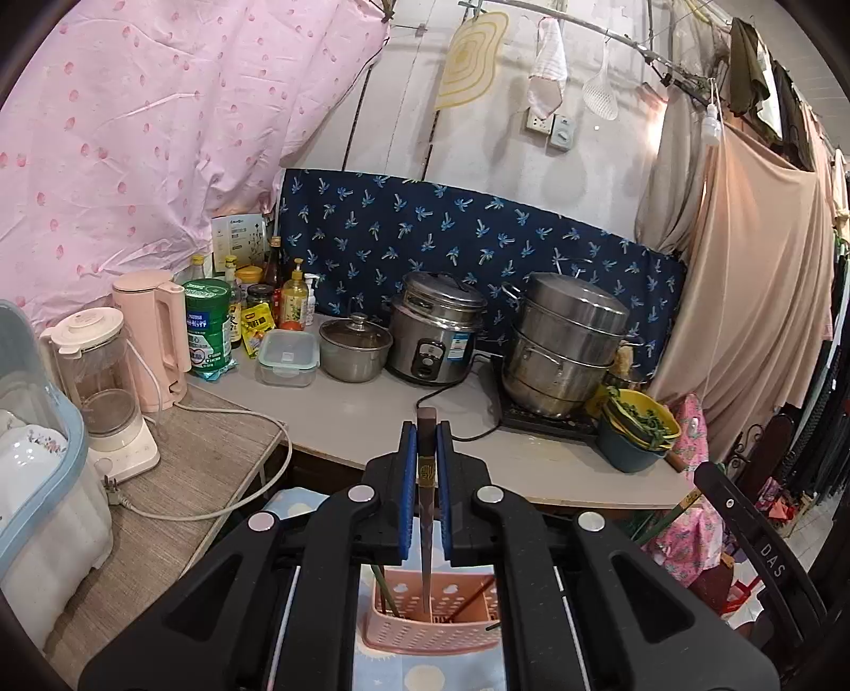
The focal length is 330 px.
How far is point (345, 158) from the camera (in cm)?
99.1
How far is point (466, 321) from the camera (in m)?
0.813
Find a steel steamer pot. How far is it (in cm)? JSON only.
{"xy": [568, 327], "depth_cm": 66.9}
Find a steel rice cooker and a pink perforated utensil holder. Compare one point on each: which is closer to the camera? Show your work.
Steel rice cooker: pixel (438, 315), depth ≈ 78.5 cm
Pink perforated utensil holder: pixel (473, 617), depth ≈ 28.1 cm
Comparison: 28.1 < 78.5
Answer: pink perforated utensil holder
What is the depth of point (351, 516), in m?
0.069
